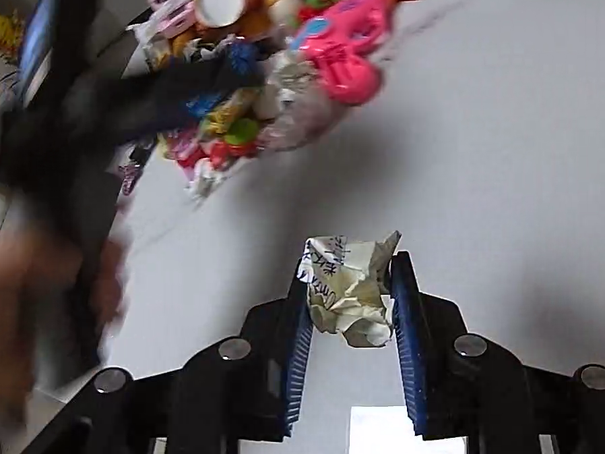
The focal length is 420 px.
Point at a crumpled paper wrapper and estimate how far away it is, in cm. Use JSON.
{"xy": [351, 292], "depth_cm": 11.3}
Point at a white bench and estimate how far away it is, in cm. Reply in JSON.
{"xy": [553, 140], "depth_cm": 24.3}
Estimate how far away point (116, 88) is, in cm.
15.7
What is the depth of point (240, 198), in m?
0.347
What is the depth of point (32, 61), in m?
0.138
